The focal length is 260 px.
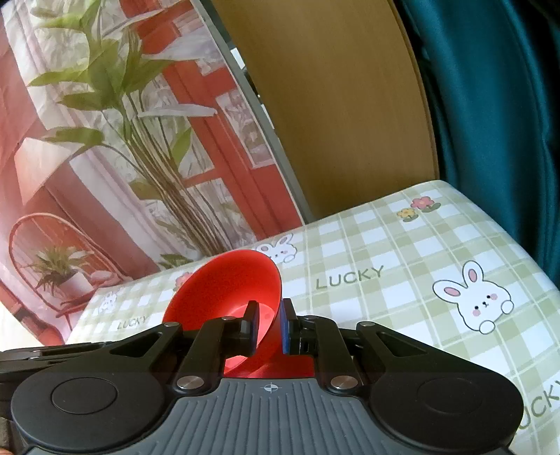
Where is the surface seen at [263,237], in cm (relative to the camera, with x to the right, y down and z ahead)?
(-0.6, -1.5, 56.1)

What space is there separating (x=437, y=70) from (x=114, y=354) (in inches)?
20.06

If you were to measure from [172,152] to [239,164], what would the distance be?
0.131 meters

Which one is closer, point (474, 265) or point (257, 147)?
point (474, 265)

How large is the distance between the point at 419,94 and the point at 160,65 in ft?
1.509

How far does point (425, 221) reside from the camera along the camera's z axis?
34.7 cm

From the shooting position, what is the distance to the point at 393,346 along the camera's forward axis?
2.87 inches

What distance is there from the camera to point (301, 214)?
52.2 centimetres

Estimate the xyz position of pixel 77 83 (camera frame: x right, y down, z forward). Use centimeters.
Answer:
(-36.9, -31.4, 33.9)

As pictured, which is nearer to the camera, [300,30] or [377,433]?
[377,433]

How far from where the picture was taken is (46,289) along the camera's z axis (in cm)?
67.3

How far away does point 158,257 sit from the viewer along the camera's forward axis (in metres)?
0.632

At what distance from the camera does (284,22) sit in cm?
33.8

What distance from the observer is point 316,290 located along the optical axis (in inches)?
13.62

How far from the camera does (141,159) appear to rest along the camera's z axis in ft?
1.501

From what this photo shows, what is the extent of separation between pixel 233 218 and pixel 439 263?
15.55 inches

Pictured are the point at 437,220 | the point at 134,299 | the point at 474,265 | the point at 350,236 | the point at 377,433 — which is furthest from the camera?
the point at 134,299

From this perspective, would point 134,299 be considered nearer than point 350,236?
No

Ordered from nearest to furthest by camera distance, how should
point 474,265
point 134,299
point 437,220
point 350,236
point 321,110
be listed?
point 474,265 → point 437,220 → point 350,236 → point 321,110 → point 134,299

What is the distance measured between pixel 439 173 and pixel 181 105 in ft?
1.662

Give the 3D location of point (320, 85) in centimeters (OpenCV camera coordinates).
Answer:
(9.9, -29.3, 41.6)

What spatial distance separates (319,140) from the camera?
1.610ft

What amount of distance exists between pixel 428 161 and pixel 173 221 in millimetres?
549
